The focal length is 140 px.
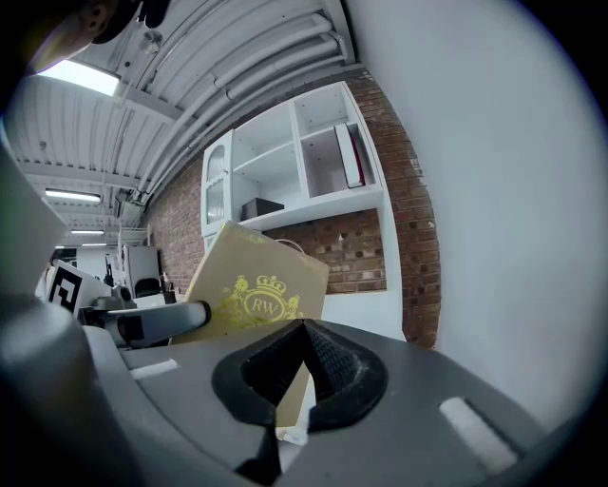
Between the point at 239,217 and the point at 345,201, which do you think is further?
the point at 239,217

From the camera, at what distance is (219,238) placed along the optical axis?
153 millimetres

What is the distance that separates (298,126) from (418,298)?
3.507 ft

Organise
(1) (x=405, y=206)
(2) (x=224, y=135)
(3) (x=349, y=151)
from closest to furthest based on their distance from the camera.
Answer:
1. (3) (x=349, y=151)
2. (1) (x=405, y=206)
3. (2) (x=224, y=135)

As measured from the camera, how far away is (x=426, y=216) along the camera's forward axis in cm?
62.0

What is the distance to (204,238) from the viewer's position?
2.625 ft

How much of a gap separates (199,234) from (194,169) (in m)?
0.89

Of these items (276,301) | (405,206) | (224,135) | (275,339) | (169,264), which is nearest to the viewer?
(275,339)

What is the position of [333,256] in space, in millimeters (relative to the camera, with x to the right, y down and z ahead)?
(175, 59, 814)

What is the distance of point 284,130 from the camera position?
2.601 ft

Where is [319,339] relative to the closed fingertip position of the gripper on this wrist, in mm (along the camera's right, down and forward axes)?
(18, 9, -20)

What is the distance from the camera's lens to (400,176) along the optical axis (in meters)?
0.67

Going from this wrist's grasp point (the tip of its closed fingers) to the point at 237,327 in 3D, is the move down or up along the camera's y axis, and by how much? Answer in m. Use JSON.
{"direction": "down", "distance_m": 0.031}

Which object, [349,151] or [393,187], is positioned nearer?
[349,151]

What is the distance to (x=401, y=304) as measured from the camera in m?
0.42

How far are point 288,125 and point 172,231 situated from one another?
2118mm

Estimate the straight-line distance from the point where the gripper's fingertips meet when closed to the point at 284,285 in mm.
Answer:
67

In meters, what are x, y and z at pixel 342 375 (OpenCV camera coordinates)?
(0.022, 0.072, 0.063)

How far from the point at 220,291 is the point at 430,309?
96.1 cm

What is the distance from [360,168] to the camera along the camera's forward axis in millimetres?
472

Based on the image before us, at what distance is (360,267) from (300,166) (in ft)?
1.94

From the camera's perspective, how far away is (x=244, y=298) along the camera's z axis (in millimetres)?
143

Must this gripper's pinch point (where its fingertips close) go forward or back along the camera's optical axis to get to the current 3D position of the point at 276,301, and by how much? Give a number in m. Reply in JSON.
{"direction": "forward", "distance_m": 0.054}

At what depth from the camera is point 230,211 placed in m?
0.69

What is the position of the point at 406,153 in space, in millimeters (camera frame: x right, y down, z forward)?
(596, -538, 646)

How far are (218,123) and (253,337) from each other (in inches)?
76.54

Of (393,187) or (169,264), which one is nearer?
(393,187)
